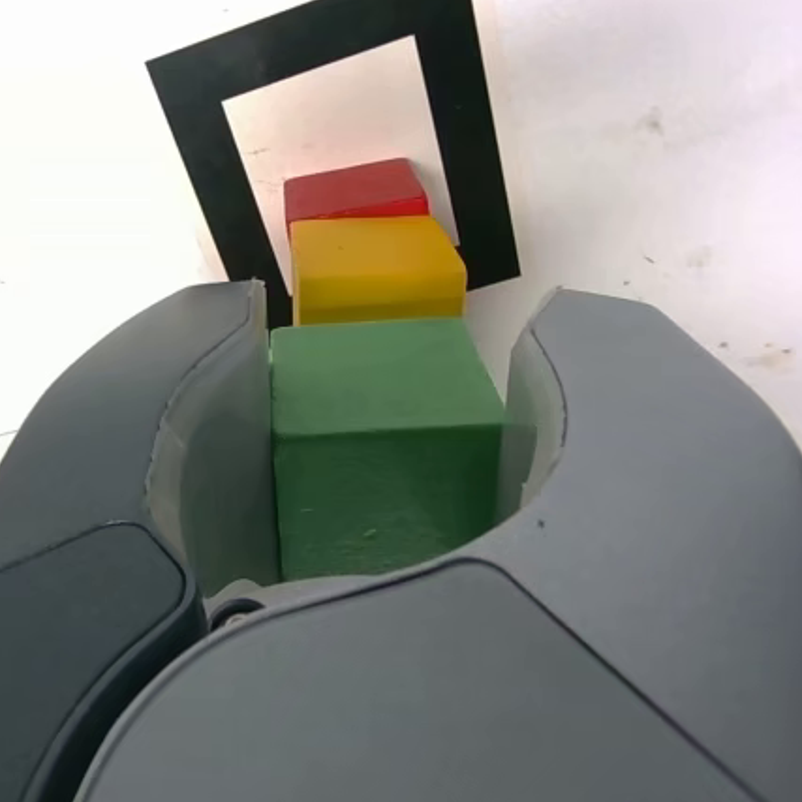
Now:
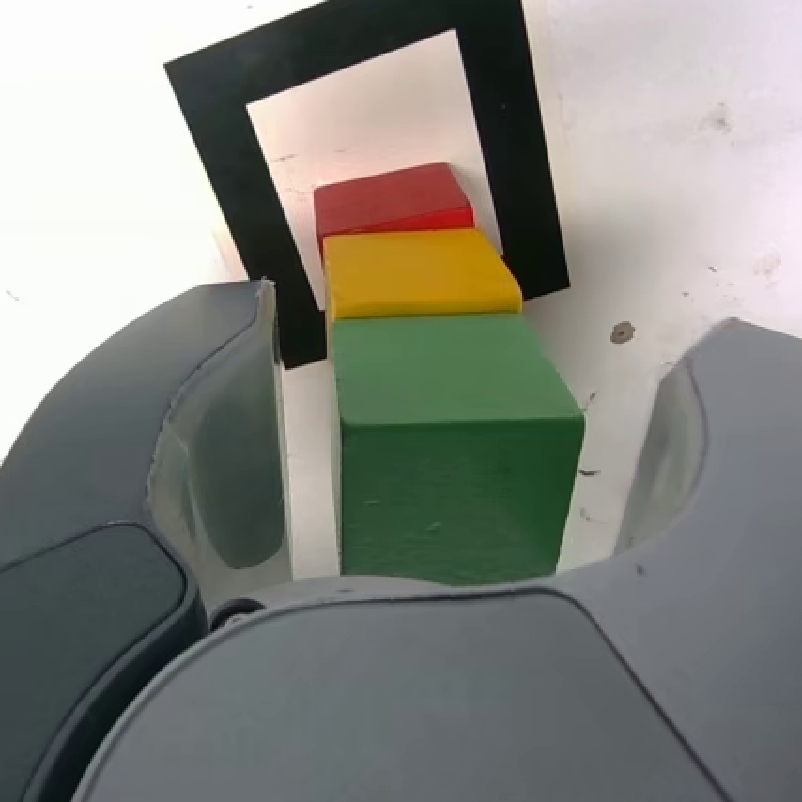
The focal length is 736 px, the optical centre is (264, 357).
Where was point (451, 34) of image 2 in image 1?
[410, 40]
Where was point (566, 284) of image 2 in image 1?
[516, 272]
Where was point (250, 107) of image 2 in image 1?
[226, 105]
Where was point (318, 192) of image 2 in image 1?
[287, 184]
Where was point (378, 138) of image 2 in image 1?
[343, 134]
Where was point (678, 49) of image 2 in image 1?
[615, 58]
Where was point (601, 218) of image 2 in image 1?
[549, 211]
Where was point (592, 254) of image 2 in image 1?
[540, 245]
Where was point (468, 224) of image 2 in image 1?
[423, 212]
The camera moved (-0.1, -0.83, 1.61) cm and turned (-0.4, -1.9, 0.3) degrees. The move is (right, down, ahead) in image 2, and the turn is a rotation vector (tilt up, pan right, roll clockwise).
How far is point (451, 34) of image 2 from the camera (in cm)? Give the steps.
Same point in image 1: (410, 40)
Lens distortion: small
Without the rotation = (410, 40) rotated by (0.4, 1.9, -0.3) degrees = (434, 31)
Parallax in x = 434 - 451 = -17 px
Pixels from centre = 434 - 264 = 170 px
Depth = (focal length * move right - pixels from centre * move ahead) / parallax = (736 * (-0.1) - 170 * 1.61) / (-17) = (-73.6 - 273.7) / (-17) = -347.3 / (-17) = 20.4 cm
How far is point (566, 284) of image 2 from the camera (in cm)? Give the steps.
Same point in image 1: (516, 272)
Lens distortion: small
Without the rotation = (516, 272) rotated by (0.4, 1.9, -0.3) degrees = (543, 264)
Parallax in x = 543 - 566 = -23 px
Pixels from centre = 543 - 264 = 279 px
Depth = (focal length * move right - pixels from centre * move ahead) / parallax = (736 * (-0.1) - 279 * 1.61) / (-23) = (-73.6 - 449.19) / (-23) = -522.79 / (-23) = 22.7 cm
